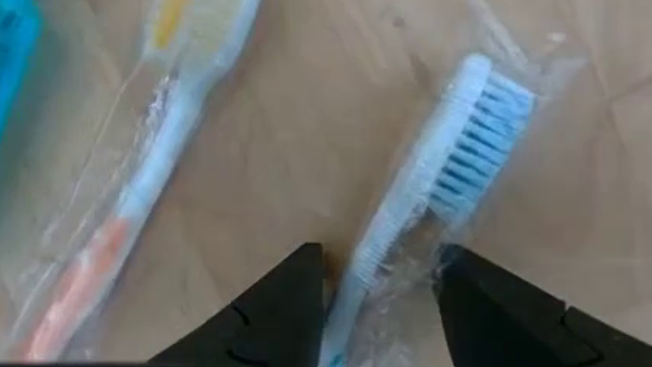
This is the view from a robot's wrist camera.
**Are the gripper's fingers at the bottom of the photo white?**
No, they're black.

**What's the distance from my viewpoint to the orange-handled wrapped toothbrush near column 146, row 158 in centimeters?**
10.6 centimetres

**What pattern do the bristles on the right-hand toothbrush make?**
They form neat rows of tufts with dark gaps between them.

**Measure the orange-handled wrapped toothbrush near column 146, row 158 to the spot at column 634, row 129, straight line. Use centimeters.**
10.3 centimetres

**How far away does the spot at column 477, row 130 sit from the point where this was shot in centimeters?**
9.7 centimetres

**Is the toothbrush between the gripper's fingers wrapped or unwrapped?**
It is still wrapped in clear plastic.

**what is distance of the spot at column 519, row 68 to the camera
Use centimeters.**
10.4 centimetres

